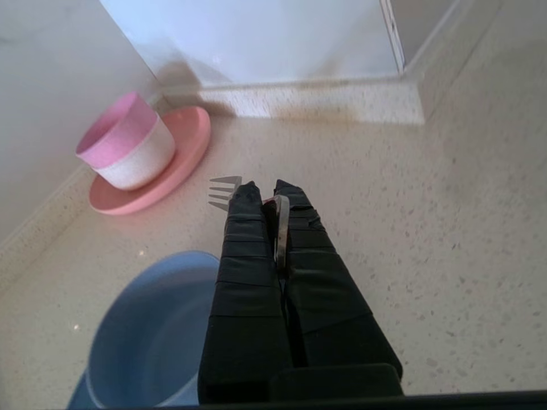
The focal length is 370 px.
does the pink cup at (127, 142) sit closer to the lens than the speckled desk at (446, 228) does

No

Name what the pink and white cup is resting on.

A pink plate

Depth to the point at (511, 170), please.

0.268 m

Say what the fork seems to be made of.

The fork seems to be made of shiny metal.

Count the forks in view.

One fork

